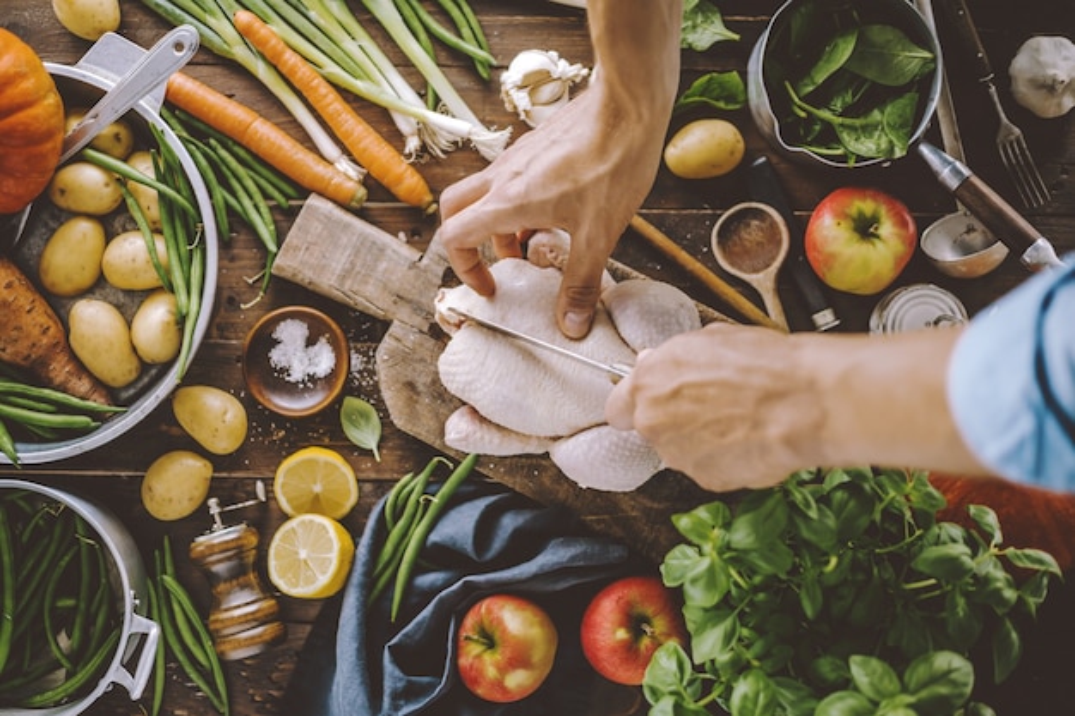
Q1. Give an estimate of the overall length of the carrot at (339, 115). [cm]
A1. about 20.1 centimetres

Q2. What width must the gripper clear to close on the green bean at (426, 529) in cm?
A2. about 1.0 centimetres

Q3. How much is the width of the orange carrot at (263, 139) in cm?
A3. about 2.5 centimetres

